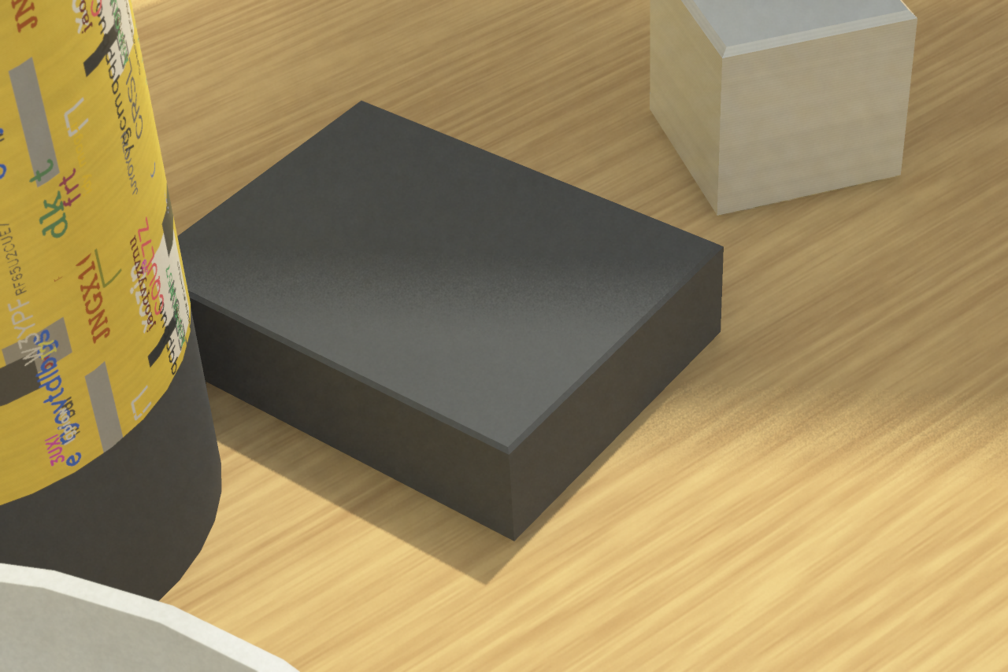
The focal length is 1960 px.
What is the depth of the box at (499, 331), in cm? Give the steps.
True size ≈ 9.5 cm
Edge pixels: (233, 194), (645, 407)
Size in pixels = √((645 − 233)² + (407 − 194)²) = 464 px
Depth = focal length × true size / size in pixels = 1960 × 9.5 / 464 = 40.1 cm
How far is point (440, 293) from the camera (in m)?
0.375
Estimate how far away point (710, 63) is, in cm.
40.7
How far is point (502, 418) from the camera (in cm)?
34.8
